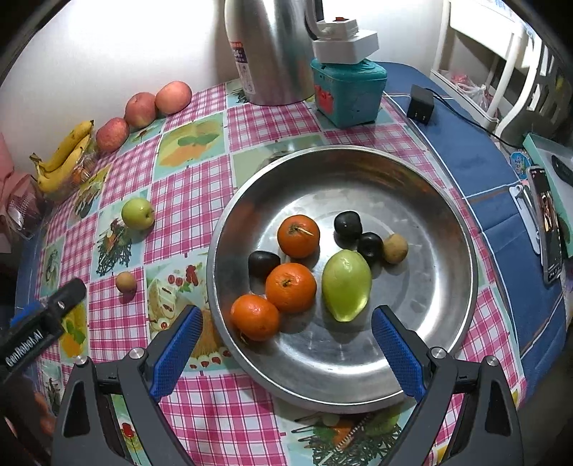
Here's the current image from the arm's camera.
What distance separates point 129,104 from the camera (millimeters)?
285 mm
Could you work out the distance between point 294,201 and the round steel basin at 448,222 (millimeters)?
153 mm
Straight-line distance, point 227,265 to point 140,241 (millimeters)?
139 mm
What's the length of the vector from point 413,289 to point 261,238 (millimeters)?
148 mm
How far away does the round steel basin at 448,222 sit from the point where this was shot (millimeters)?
163 mm
